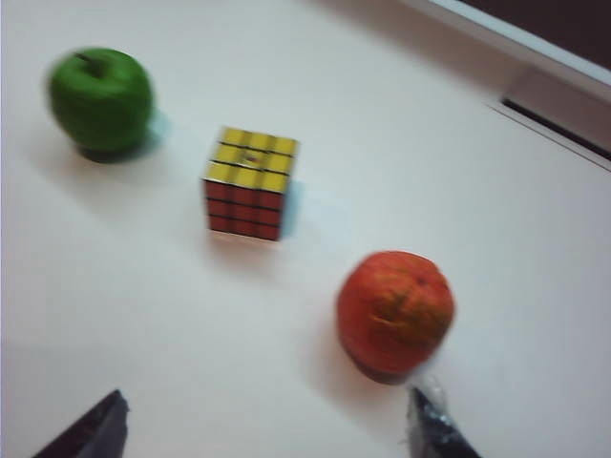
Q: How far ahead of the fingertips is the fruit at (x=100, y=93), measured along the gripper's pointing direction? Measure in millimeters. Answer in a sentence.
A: The fingertips would draw even with the fruit at (x=100, y=93) after a forward move of 288 mm.
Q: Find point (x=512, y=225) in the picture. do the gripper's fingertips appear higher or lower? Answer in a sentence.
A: In the picture, the gripper's fingertips appear lower than point (x=512, y=225).
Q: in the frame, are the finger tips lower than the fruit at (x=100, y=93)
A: Yes.
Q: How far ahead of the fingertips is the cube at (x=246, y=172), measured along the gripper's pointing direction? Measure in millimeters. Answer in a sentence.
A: The fingertips would draw even with the cube at (x=246, y=172) after a forward move of 234 mm.
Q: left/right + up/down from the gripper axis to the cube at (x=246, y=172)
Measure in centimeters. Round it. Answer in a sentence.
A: In gripper coordinates, pointing the fingers straight at the cube at (x=246, y=172) calls for a shift of 4 cm left and 5 cm down.
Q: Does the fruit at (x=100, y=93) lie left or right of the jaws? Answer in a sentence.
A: Aligning the TCP with the fruit at (x=100, y=93) requires a shift to the left.
